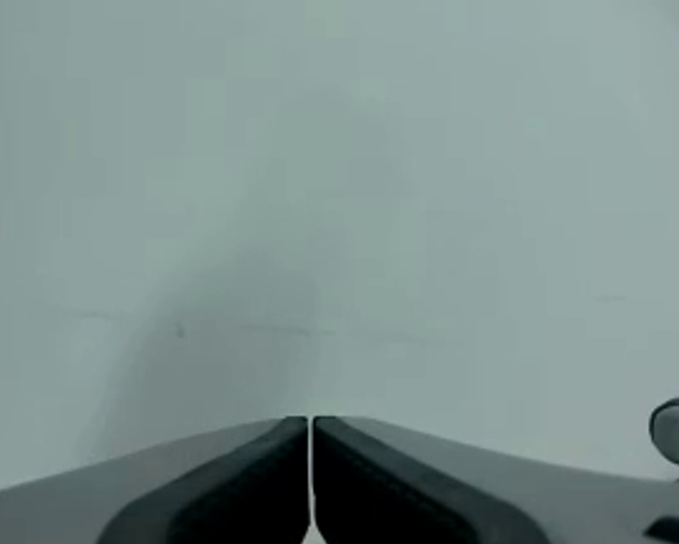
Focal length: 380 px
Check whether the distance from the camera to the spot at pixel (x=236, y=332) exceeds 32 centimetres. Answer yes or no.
yes
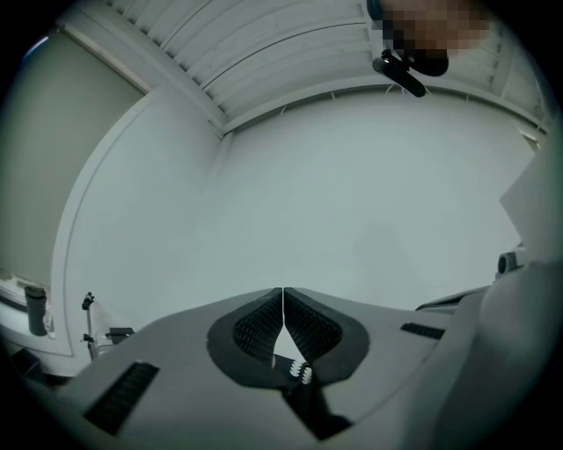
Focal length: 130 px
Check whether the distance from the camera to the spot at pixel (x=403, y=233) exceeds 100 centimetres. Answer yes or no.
no
